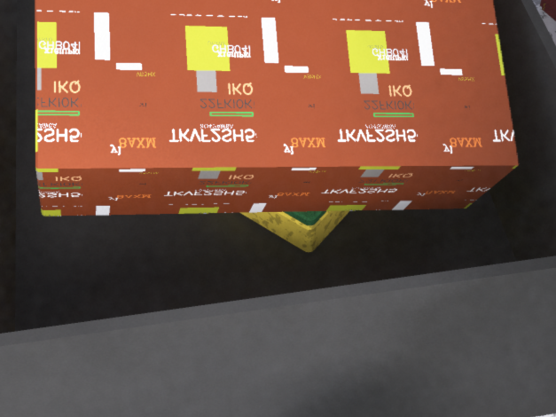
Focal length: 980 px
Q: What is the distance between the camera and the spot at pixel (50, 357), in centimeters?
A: 33.9 cm
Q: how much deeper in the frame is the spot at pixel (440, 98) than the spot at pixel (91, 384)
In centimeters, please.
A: 5.4 cm
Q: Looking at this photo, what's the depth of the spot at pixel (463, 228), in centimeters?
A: 50.9 cm
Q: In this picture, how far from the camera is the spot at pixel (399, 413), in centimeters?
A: 41.8 cm
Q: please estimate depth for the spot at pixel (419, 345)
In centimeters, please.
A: 37.5 cm
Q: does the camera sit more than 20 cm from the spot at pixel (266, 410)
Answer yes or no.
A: yes
